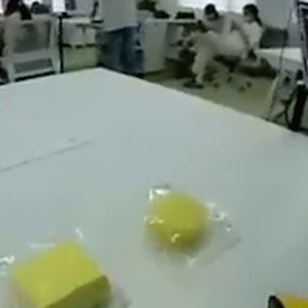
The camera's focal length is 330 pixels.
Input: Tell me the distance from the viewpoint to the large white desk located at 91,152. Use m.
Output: about 0.663 m
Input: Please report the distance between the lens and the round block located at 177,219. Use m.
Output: about 0.425 m
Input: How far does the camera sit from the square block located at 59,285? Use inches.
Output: about 12.0 in
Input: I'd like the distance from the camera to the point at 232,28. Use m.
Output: about 3.968 m
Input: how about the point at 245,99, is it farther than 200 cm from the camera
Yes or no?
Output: yes
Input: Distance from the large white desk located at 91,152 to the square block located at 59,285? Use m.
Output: about 0.384 m
